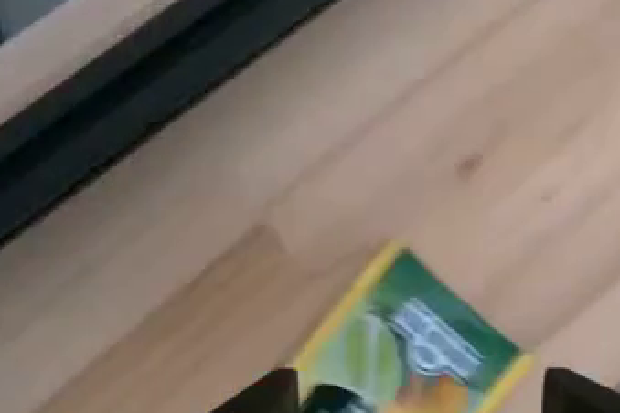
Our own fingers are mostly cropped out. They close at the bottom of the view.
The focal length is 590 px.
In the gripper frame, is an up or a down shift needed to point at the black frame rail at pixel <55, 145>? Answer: up
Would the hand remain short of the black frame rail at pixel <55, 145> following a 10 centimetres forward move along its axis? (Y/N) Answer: N
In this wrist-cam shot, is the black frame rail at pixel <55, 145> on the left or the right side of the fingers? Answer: left
